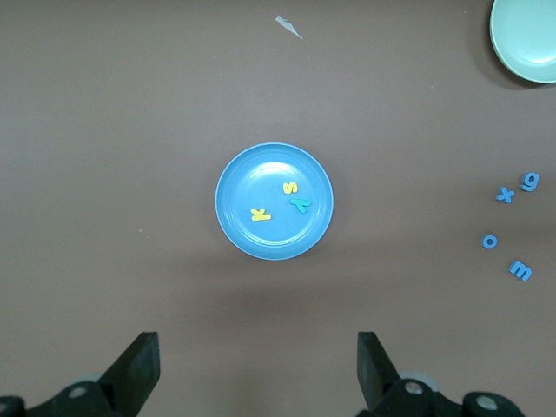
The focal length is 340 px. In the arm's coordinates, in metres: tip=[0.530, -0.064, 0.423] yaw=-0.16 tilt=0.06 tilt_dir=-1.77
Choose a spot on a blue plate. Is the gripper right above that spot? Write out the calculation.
Blue plate: at (274, 199)
Spot straight below the gripper: (275, 213)
Error right in the picture ≈ -0.001 m
Error up in the picture ≈ 0.023 m
Picture right, in the arm's axes = (cos(yaw), sin(yaw)) = (cos(-0.16), sin(-0.16)) = (0.987, -0.159)
Picture up, in the arm's axes = (-sin(yaw), cos(yaw)) = (0.159, 0.987)
Move = error right × picture right + error up × picture up = -0.001 × (0.987, -0.159) + 0.023 × (0.159, 0.987) = (0.003, 0.023) m
New position = tip + move = (0.530, -0.064) + (0.003, 0.023) = (0.533, -0.041) m
Distance to move = √(0.003² + 0.023²) = 0.023 m
Lined up (within 0.02 m)? 0.023 ≥ 0.02, so no
